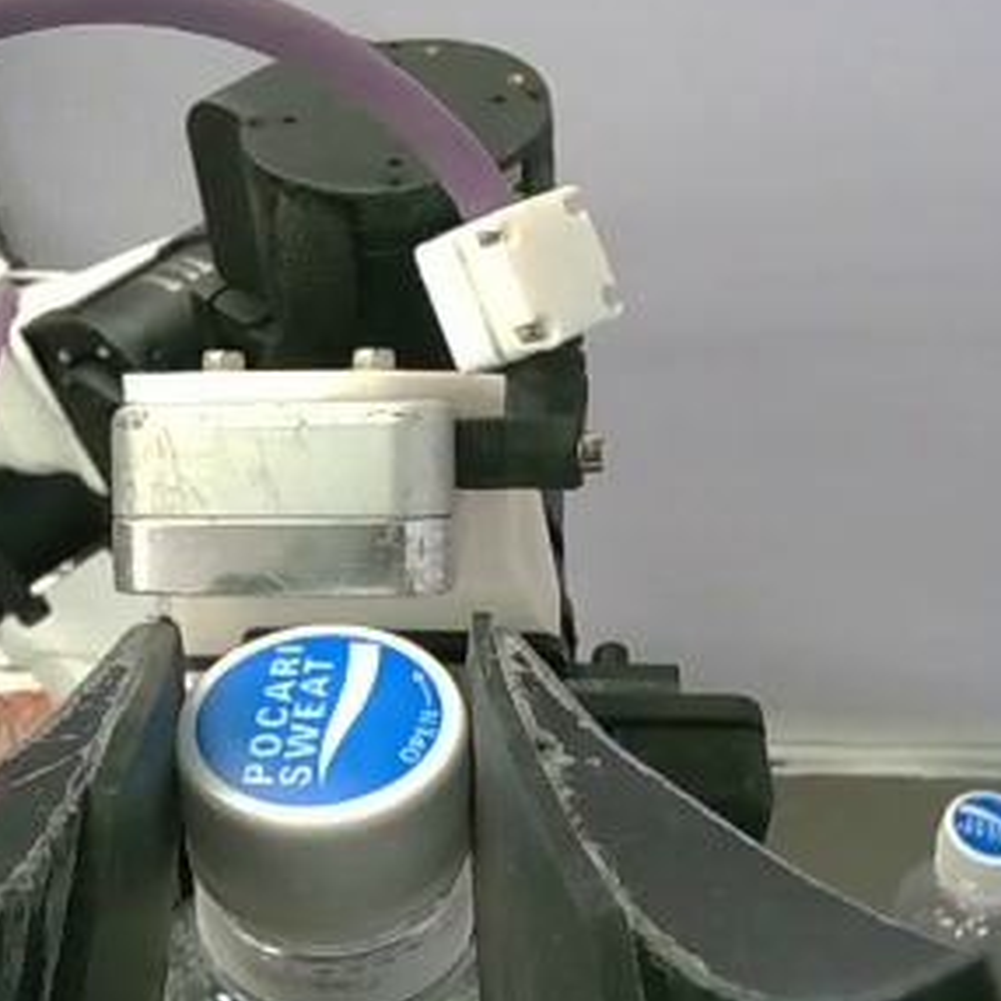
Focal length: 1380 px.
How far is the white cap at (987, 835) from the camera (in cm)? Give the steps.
Actual span: about 3.9 cm
Opposite edges: (976, 906), (995, 792)
Span in pixels = sqrt((995 - 976)^2 + (906 - 792)^2) = 116 px
Depth = focal length * actual span / span in pixels = 1380 * 3.9 / 116 = 46.4 cm
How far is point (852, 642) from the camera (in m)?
0.803
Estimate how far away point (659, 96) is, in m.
0.633
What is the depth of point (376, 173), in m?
0.233
